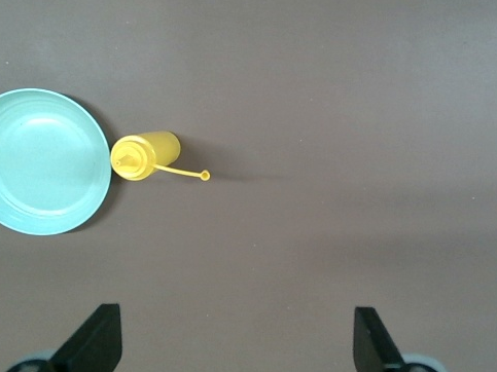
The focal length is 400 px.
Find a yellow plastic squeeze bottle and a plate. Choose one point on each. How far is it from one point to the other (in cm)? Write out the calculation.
Yellow plastic squeeze bottle: pixel (139, 155), depth ≈ 40.9 cm
Plate: pixel (34, 152), depth ≈ 54.6 cm
Gap in the image plane ≈ 19.0 cm
Depth gap = 54.6 - 40.9 = 13.7 cm
Distance = √(gap in the image plane² + depth gap²) = √(19.0² + 13.7²) = 23.4 cm
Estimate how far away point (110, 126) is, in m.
0.549
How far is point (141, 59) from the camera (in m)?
0.538
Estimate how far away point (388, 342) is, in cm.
12.0
